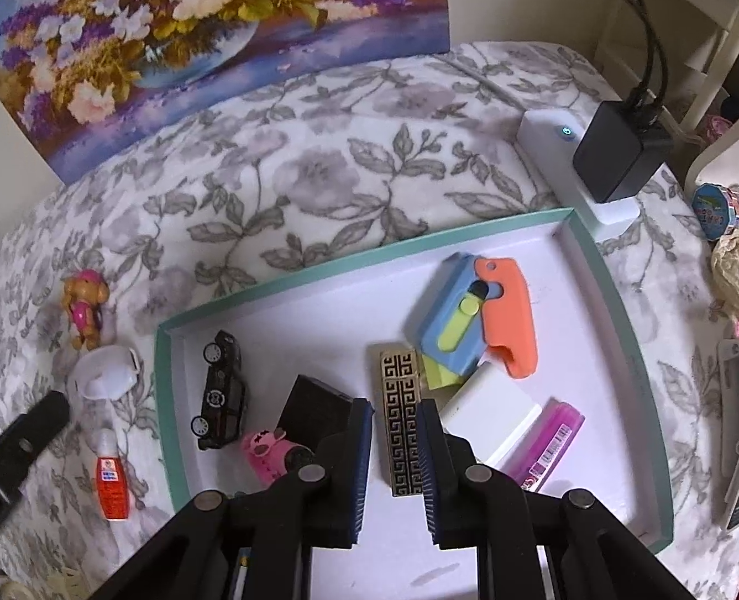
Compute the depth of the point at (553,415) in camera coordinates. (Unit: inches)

6.6 in, roughly.

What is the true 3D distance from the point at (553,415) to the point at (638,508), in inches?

Best guess: 4.0 in.

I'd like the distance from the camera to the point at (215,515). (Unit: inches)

That's 2.4 in.

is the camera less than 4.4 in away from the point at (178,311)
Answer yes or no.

No.

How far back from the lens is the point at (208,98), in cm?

32.5 cm, roughly.

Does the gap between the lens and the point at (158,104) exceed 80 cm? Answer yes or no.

No.

